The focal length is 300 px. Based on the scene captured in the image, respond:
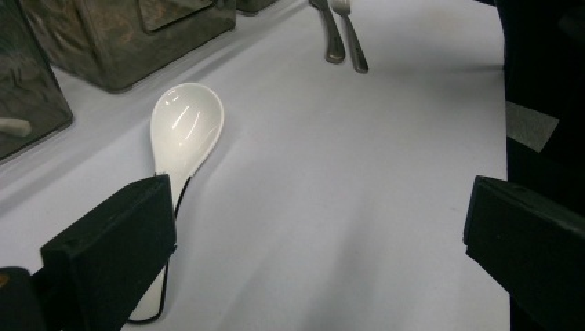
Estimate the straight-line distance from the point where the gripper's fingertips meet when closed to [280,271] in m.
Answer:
0.05

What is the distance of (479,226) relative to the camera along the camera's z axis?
0.08m

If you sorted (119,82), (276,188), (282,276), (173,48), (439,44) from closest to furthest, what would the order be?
(282,276), (276,188), (119,82), (173,48), (439,44)

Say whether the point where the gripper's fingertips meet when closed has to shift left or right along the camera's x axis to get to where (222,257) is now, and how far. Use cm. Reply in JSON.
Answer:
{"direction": "left", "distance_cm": 4.3}

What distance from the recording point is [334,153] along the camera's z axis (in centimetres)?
20.1

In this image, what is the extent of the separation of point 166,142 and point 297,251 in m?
0.10

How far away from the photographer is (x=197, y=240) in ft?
0.49

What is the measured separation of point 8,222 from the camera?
141 mm

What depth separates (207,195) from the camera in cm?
16.6

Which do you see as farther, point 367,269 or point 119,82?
point 119,82

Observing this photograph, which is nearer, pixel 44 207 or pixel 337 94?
pixel 44 207

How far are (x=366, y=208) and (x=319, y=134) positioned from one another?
0.07 metres

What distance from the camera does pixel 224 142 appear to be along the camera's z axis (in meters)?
0.20

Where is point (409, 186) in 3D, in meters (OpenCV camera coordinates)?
(0.074, 0.013, 0.190)

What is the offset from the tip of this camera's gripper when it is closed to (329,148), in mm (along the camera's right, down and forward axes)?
(15, -19, 90)

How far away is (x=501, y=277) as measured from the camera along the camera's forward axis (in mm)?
76

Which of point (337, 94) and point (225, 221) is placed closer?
point (225, 221)

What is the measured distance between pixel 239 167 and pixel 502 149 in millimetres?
199

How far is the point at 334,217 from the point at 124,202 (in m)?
0.12

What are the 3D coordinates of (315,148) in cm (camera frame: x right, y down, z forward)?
(1.5, -1.2, 20.2)

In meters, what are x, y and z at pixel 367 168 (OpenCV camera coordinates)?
(0.049, 0.002, 0.196)

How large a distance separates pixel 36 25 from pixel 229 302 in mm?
221

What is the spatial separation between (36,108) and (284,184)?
0.14 m

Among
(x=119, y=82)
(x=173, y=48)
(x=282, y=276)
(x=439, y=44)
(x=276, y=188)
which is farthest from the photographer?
(x=439, y=44)

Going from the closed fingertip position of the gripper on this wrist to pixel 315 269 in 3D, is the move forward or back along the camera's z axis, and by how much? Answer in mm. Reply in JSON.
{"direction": "forward", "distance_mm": 33}

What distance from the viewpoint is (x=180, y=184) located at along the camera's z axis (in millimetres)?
165

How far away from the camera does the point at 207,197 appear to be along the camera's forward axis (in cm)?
16.5
